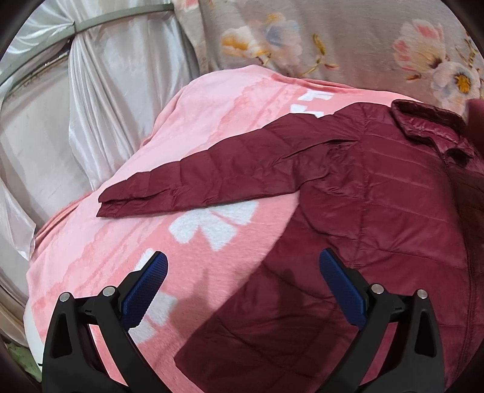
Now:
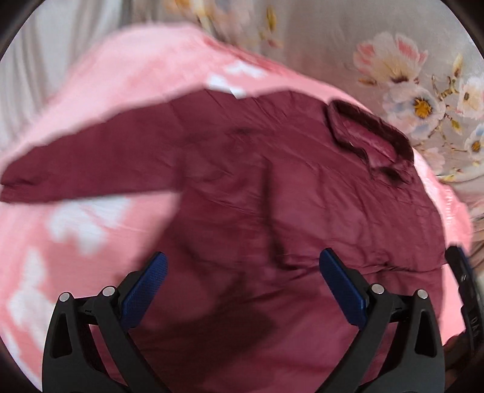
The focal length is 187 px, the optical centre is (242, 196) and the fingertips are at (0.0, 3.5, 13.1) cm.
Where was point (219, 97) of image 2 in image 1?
[306, 117]
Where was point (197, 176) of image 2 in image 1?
[314, 178]
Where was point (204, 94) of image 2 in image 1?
[293, 117]
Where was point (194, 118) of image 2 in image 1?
[293, 137]
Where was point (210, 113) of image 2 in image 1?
[304, 131]
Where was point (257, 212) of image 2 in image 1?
[364, 198]
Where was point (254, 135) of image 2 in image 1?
[344, 143]
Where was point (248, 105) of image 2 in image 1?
[329, 121]
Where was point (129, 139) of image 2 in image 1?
[241, 158]
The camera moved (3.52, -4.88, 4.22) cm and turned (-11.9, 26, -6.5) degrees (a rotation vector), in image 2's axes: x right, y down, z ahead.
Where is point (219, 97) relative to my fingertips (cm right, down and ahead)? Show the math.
In image 1: (306, 117)
Lens distortion: too large to triangulate
Estimated depth ~ 27.4 cm
Right of the camera ~ -3.7 cm
Down from the camera ~ -16.3 cm
Offset = (right, down, depth) - fingertips = (-3.7, -16.3, 27.4) - (0.0, 3.5, 13.1) = (-3.7, -19.8, 14.3) cm
Is that point where the fingertips would close? no
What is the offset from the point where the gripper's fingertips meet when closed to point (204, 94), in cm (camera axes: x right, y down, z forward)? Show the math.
In image 1: (293, 117)
Lens distortion: too large to triangulate
Estimated depth ~ 27.2 cm
Right of the camera ~ -6.2 cm
Down from the camera ~ -16.9 cm
Offset = (right, down, depth) - fingertips = (-6.2, -16.9, 27.2) - (0.0, 3.5, 13.1) = (-6.2, -20.4, 14.1) cm
Is that point where the fingertips would close? no
